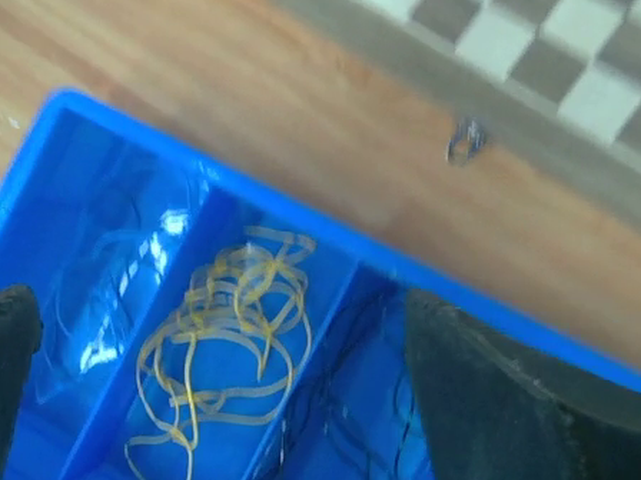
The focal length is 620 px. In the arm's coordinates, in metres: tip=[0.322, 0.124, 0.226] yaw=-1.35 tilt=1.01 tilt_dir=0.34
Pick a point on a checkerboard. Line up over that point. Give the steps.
Checkerboard: at (638, 10)
Going straight down, the gripper lands at: (301, 301)
Gap right in the image ~ 0.176 m
Gap up in the image ~ 0.146 m
Image right, in the arm's axes = (cos(yaw), sin(yaw)) = (cos(-1.35), sin(-1.35)) = (0.219, -0.976)
Image up, in the arm's axes = (-sin(yaw), cos(yaw)) = (0.976, 0.219)
Move = gap right * image right + gap up * image up = 0.176 * (0.219, -0.976) + 0.146 * (0.976, 0.219) = (0.181, -0.140) m
Goal = tip + move = (0.322, 0.124) + (0.181, -0.140) = (0.503, -0.016) m
Length of the move = sqrt(0.181**2 + (-0.140)**2) = 0.229 m
Already lined up (within 0.02 m)? 0.229 >= 0.02, so no
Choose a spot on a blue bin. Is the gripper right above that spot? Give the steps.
Blue bin: at (120, 209)
Going straight down, the gripper lands at: (301, 301)
Gap right in the image ~ -0.110 m
Gap up in the image ~ 0.057 m
Image right, in the arm's axes = (cos(yaw), sin(yaw)) = (cos(-1.35), sin(-1.35)) = (0.219, -0.976)
Image up, in the arm's axes = (-sin(yaw), cos(yaw)) = (0.976, 0.219)
Move = gap right * image right + gap up * image up = -0.110 * (0.219, -0.976) + 0.057 * (0.976, 0.219) = (0.032, 0.120) m
Goal = tip + move = (0.322, 0.124) + (0.032, 0.120) = (0.354, 0.244) m
Length of the move = sqrt(0.032**2 + 0.120**2) = 0.124 m
Lined up (within 0.02 m)? 0.124 >= 0.02, so no
